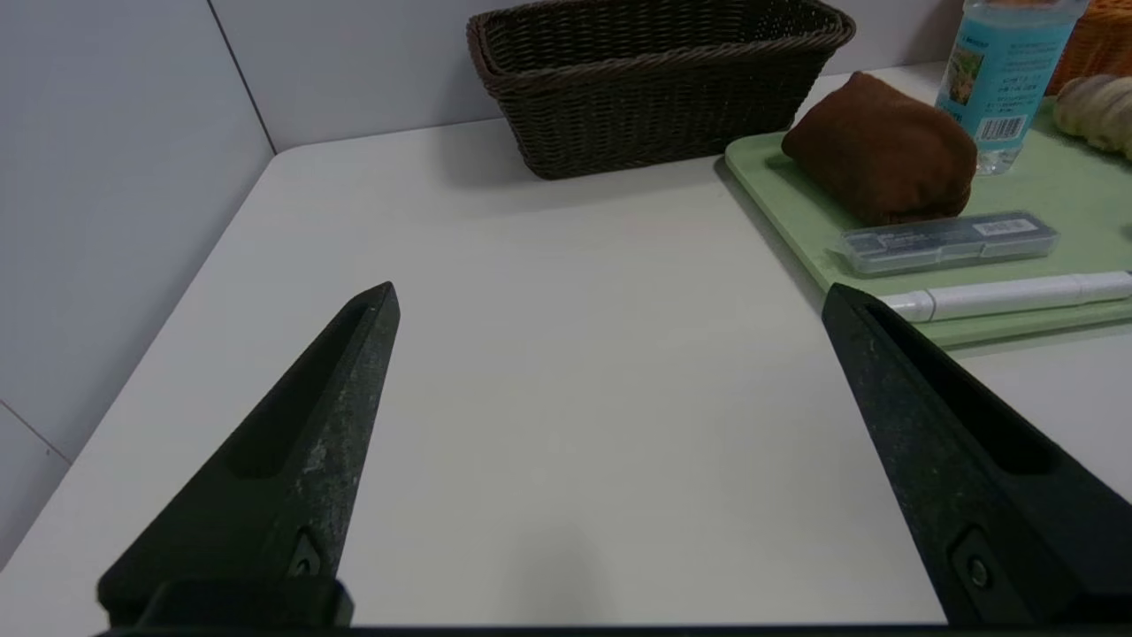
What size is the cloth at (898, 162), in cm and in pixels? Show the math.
Actual size ≈ 12.4 cm
Edge pixels: (825, 99), (958, 214)
Apparent size = √((958 − 825)² + (214 − 99)²) = 176 px
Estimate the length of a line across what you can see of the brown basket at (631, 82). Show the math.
Actual size ≈ 25.8 cm
Edge pixels: (494, 98), (838, 47)
Apparent size = √((838 − 494)² + (98 − 47)²) = 348 px
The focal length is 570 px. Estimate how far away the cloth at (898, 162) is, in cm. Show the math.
Distance = focal length × actual size ÷ apparent size = 570 × 12.4 ÷ 176 = 40.2 cm
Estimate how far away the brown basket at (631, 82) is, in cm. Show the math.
Distance = focal length × actual size ÷ apparent size = 570 × 25.8 ÷ 348 = 42.3 cm
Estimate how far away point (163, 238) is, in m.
0.420
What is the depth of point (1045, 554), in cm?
6.3
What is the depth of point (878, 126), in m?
0.375
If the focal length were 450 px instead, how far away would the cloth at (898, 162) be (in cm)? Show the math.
Distance = focal length × actual size ÷ apparent size = 450 × 12.4 ÷ 176 = 31.7 cm
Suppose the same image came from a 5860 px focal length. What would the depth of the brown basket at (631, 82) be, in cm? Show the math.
Distance = focal length × actual size ÷ apparent size = 5860 × 25.8 ÷ 348 = 434.4 cm
